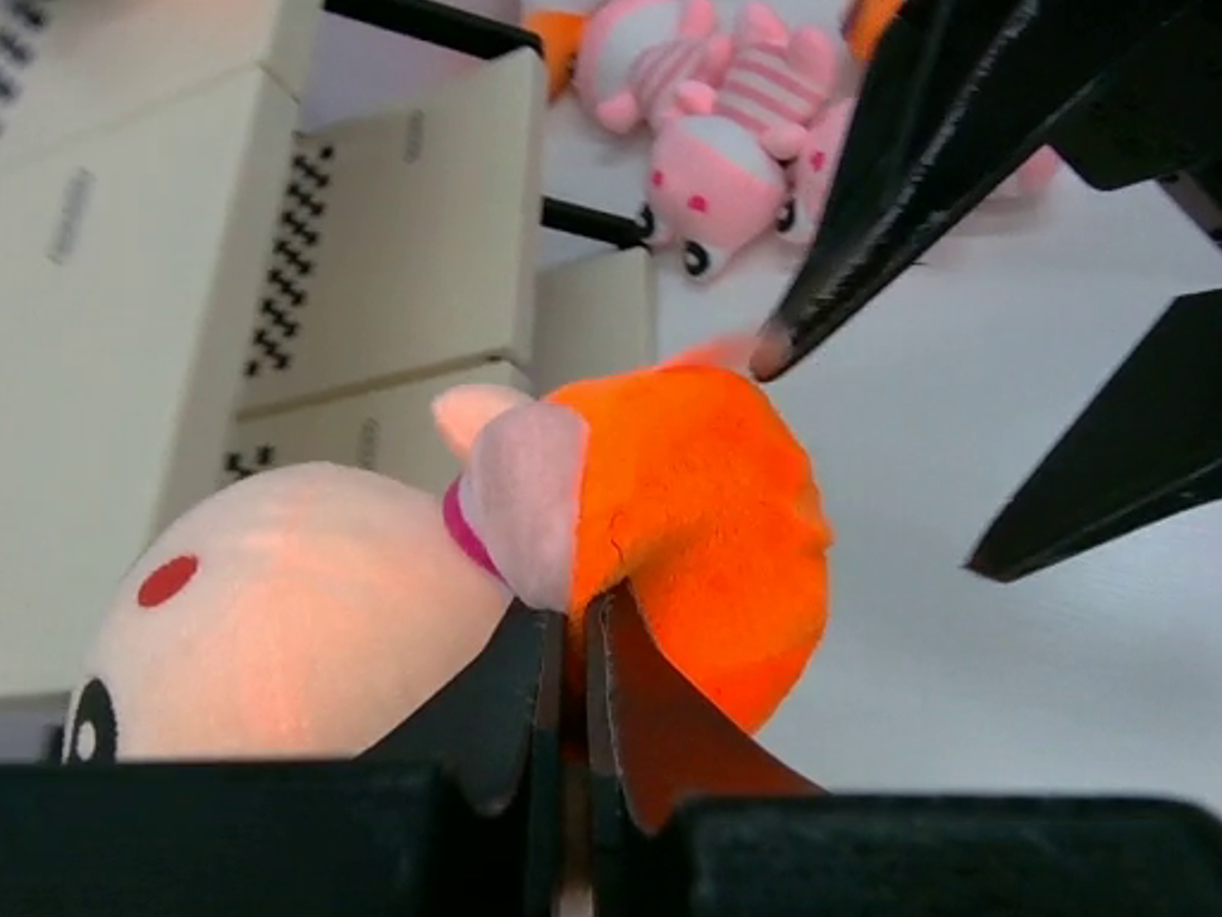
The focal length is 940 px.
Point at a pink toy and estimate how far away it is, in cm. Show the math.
Location: (645, 20)
Edge pixels: (580, 103), (709, 1)
Apparent span = sqrt((709 - 580)^2 + (103 - 1)^2) = 164 px
Real span: about 13.9 cm
Depth = focal length * real span / apparent span = 940 * 13.9 / 164 = 79.7 cm
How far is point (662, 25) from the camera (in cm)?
80.2
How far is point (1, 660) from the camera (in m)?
0.266
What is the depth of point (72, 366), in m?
0.314
